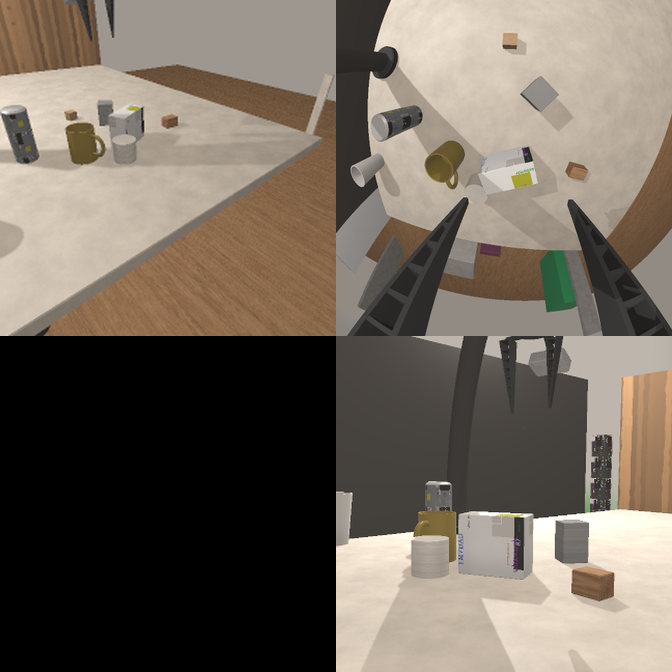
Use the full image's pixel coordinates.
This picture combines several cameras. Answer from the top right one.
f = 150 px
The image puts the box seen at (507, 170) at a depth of 279mm.
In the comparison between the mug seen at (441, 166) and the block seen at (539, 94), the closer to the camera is the block.
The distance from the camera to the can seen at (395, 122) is 229mm.
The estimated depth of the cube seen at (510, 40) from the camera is 227mm.
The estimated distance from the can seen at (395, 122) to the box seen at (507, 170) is 234mm.
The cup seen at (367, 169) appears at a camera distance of 310mm.
